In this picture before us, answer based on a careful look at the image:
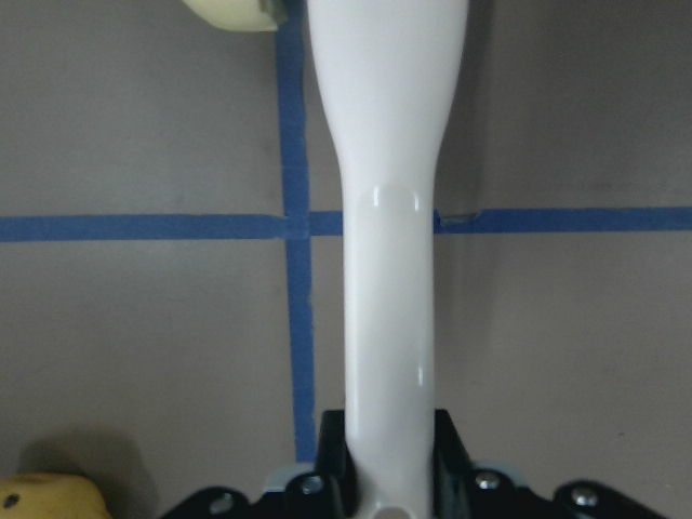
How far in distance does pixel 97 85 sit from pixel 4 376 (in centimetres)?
13.2

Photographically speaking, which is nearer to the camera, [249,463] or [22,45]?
[22,45]

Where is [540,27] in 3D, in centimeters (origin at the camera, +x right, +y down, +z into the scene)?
(6.5, -7.9, 16.9)

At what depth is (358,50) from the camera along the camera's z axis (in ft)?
0.385

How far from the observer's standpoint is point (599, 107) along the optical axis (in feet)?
0.592

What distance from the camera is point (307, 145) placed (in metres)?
0.180

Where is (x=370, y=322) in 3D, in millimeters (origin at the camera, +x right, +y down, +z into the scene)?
(6, 15, 126)

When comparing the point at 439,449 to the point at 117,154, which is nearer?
the point at 439,449

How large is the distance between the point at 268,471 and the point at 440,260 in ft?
0.433

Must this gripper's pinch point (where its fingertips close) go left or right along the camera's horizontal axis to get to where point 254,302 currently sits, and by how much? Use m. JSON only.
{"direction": "left", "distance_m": 0.050}

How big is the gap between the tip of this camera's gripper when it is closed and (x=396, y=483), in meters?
0.034

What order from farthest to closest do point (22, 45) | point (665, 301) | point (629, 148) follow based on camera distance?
point (665, 301)
point (629, 148)
point (22, 45)

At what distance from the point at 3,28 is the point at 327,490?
17.3 centimetres

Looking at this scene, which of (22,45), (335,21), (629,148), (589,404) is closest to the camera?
(335,21)

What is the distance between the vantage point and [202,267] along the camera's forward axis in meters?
0.197

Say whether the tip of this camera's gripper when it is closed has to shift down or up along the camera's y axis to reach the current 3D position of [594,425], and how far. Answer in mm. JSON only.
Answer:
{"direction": "down", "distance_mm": 21}

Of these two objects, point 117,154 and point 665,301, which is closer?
point 117,154

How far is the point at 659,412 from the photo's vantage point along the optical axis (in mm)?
239

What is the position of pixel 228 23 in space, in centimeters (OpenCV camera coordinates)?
(-3.5, -7.0, 14.8)

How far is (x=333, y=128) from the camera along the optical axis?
129 millimetres

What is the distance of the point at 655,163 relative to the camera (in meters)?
0.190

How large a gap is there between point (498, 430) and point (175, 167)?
0.185m

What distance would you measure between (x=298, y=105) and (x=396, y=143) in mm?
66

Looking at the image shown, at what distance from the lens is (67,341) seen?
0.207 meters

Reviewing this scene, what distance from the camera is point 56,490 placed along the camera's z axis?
20.6 centimetres

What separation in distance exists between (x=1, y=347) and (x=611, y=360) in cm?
26.2

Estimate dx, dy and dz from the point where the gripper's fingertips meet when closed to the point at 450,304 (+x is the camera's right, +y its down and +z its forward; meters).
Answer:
(0.031, -0.040, 0.049)
